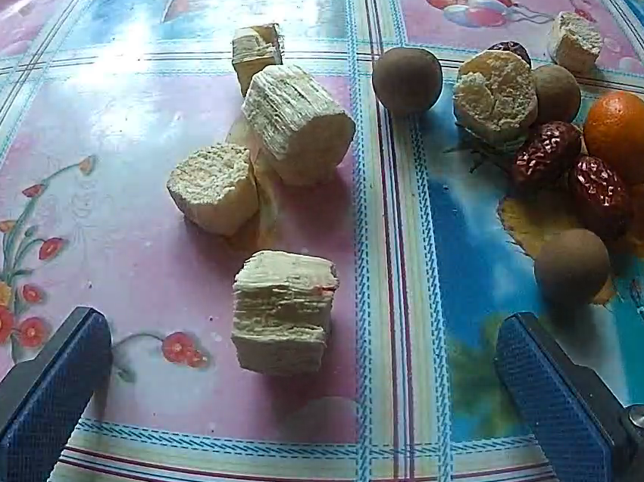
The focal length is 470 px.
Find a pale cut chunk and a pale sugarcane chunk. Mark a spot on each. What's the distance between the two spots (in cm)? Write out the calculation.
Pale cut chunk: at (214, 191), depth ~ 12.1 cm
Pale sugarcane chunk: at (302, 125), depth ~ 12.0 cm
Offset in the image plane ~ 2.8 cm
Depth offset = 12.1 - 12.0 = 0.1 cm
Straight-line distance = sqrt(offset in the image plane**2 + depth offset**2) = sqrt(2.8**2 + 0.1**2) = 2.8 cm
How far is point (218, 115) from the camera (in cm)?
15.7
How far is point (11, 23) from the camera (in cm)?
20.1
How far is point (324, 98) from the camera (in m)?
0.126
